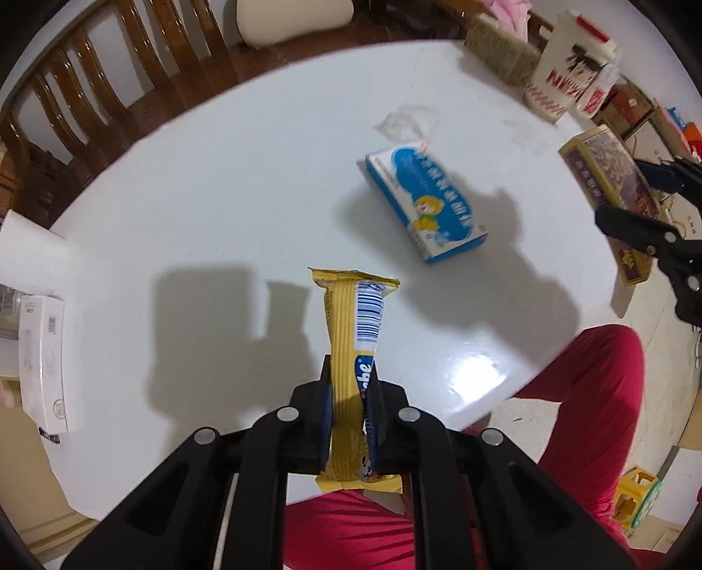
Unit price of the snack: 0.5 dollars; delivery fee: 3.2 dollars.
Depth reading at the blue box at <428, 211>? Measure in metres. 0.205
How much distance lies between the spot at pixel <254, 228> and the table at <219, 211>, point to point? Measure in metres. 0.047
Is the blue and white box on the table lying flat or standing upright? The blue and white box is lying flat on the table.
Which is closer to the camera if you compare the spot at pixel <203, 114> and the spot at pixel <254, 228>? spot at pixel <254, 228>
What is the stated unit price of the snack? The unit price of the snack is 0.5 dollars.
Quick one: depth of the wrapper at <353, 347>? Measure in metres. 0.101
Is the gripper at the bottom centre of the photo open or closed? The gripper is closed around a yellow package.
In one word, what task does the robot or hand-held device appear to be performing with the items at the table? Grasping
